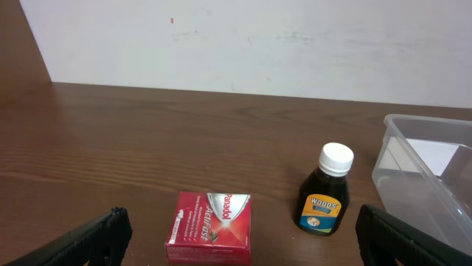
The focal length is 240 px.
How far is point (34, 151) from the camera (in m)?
0.40
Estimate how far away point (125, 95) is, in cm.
59.0
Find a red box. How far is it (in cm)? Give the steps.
Location: (209, 239)
Endpoints: (172, 227), (250, 229)
Span in the image = √((250 - 172)² + (229 - 227)²) = 78 px
Actual span ≈ 8.1 cm
Distance from the camera = focal length × actual span / span in the image = 240 × 8.1 / 78 = 24.9 cm
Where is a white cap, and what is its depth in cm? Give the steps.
Location: (336, 156)
Endpoints: (332, 175), (339, 143)
Span in the image = √((339 - 332)² + (175 - 143)²) = 33 px
Actual span ≈ 3.3 cm
Distance from the camera = focal length × actual span / span in the image = 240 × 3.3 / 33 = 24.0 cm
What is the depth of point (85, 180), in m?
0.34
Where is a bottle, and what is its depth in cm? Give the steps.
Location: (323, 194)
Endpoints: (306, 179), (349, 199)
Span in the image = √((349 - 306)² + (199 - 179)²) = 47 px
Actual span ≈ 4.8 cm
Distance from the camera = focal length × actual span / span in the image = 240 × 4.8 / 47 = 24.5 cm
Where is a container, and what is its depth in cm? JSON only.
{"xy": [422, 174], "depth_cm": 23.8}
